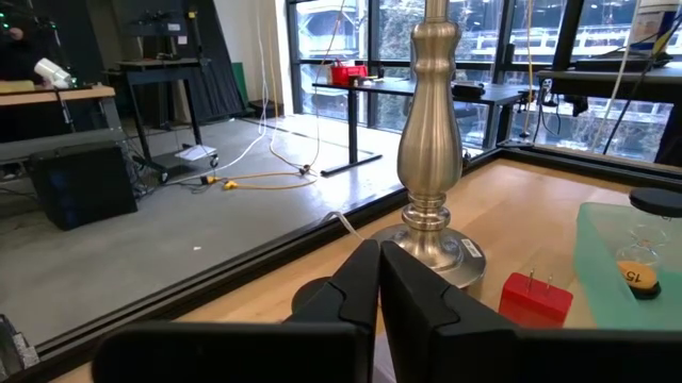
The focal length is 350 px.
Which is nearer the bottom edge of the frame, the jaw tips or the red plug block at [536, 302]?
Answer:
The red plug block at [536, 302].
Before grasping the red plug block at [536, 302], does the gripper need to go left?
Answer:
Nope.
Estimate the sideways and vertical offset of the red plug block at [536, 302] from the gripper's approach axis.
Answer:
0.136 m right, 0.111 m down.
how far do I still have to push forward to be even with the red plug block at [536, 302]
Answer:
0.122 m.
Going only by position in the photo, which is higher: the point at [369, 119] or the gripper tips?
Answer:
The point at [369, 119].
